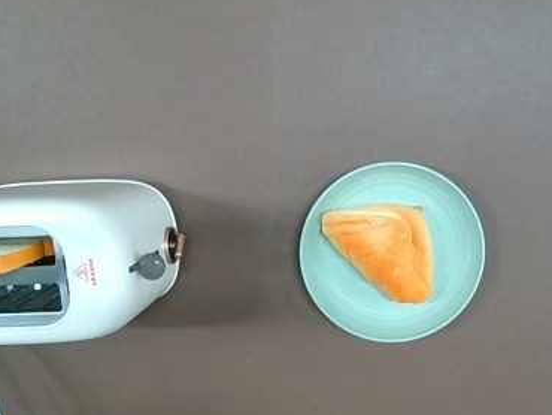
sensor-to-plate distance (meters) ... 0.640
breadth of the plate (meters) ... 0.197
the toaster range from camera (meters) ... 0.487
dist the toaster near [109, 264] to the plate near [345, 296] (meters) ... 0.257
